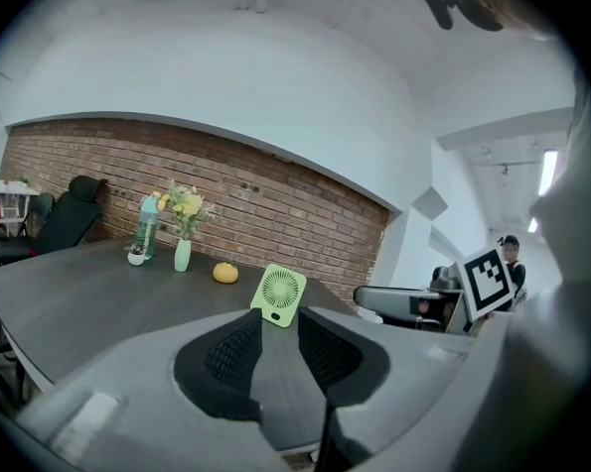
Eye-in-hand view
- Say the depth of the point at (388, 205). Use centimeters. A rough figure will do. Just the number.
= 104
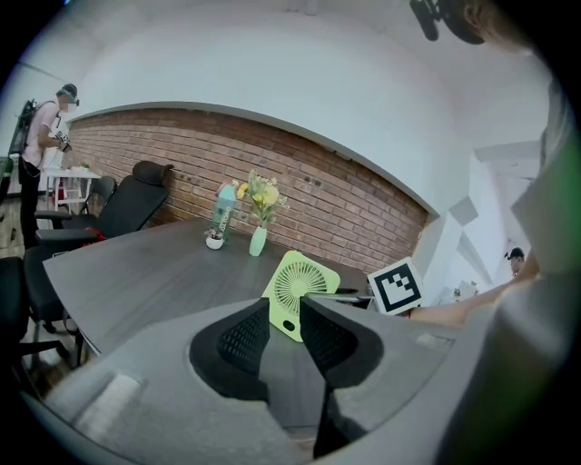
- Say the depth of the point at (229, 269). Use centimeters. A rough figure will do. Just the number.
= 41
